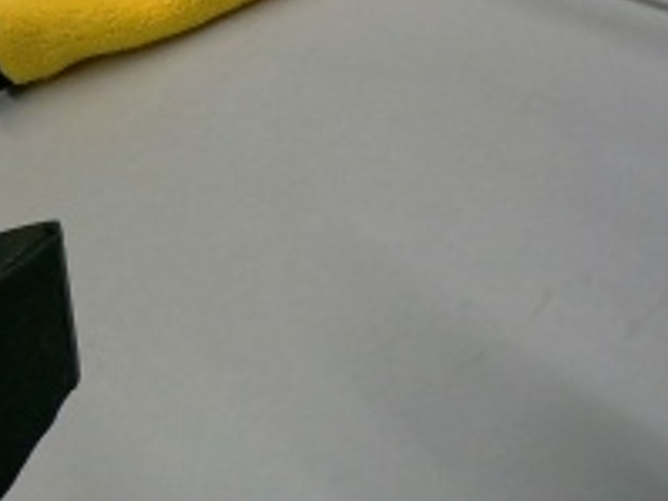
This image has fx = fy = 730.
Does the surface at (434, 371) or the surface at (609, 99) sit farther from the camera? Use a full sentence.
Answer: Of the surface at (434, 371) and the surface at (609, 99), the more distant from the viewpoint is the surface at (609, 99).
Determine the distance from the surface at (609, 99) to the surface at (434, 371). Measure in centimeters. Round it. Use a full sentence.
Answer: The Euclidean distance from the surface at (609, 99) to the surface at (434, 371) measures 9 centimeters.
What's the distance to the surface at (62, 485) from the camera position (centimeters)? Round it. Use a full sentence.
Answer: Measured from the camera, the surface at (62, 485) is 16 centimeters away.
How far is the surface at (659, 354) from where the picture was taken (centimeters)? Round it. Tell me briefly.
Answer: The surface at (659, 354) is at a depth of 14 centimeters.
